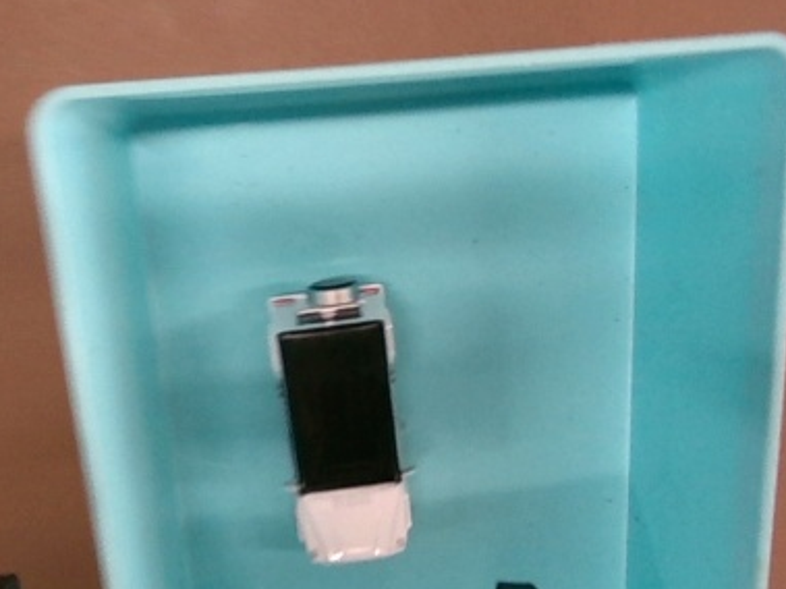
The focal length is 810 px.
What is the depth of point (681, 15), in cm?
34.0
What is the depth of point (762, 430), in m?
0.275
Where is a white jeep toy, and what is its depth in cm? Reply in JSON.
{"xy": [343, 411], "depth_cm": 33.8}
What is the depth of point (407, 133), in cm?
34.5
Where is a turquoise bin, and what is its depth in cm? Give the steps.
Location: (716, 349)
Opposite edges: (87, 459), (781, 406)
Apparent span = √((781 - 87)² + (459 - 406)²) = 696 px
Physical span ≈ 23.9 cm
Distance = focal length · physical span / apparent span = 810 · 23.9 / 696 = 27.8 cm
